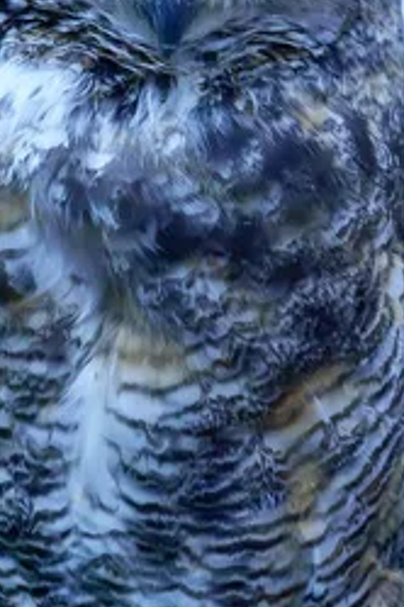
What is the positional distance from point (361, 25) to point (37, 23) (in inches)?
7.0

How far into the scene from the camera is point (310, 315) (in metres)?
0.73

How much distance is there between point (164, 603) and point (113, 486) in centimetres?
9

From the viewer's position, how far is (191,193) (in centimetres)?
70

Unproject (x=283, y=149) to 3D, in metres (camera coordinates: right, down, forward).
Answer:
(0.04, -0.08, 0.72)

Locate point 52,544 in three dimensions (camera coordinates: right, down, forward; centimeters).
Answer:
(-9, 14, 78)

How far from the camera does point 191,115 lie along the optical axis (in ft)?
2.34

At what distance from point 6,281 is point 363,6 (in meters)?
0.24

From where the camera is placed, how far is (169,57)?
27.6 inches

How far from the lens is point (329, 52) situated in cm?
75

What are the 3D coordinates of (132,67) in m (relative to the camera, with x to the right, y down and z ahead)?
(-0.04, -0.12, 0.70)

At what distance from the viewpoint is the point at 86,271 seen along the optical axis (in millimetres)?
716

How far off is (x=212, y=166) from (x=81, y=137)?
69mm

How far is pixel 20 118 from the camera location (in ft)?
2.30

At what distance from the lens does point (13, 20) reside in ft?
2.32

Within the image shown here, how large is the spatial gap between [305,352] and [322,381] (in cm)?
2

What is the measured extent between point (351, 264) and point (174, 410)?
0.41 ft

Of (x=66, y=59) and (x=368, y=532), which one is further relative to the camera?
(x=368, y=532)

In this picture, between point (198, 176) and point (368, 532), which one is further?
point (368, 532)

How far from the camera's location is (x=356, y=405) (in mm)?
770
